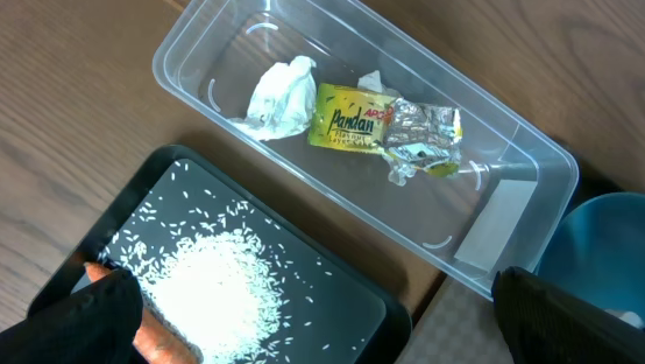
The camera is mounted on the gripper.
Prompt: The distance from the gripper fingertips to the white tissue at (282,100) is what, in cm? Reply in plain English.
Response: Distance from the claw tips to the white tissue at (282,100) is estimated at 24.5 centimeters.

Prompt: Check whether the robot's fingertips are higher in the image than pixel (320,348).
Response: Yes.

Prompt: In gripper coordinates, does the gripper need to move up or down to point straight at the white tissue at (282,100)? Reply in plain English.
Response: To aim directly at the white tissue at (282,100), the end effector must shift, in its own frame, down.

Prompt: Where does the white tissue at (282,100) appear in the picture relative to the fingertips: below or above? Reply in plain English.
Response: In the picture, the white tissue at (282,100) is above the fingertips.

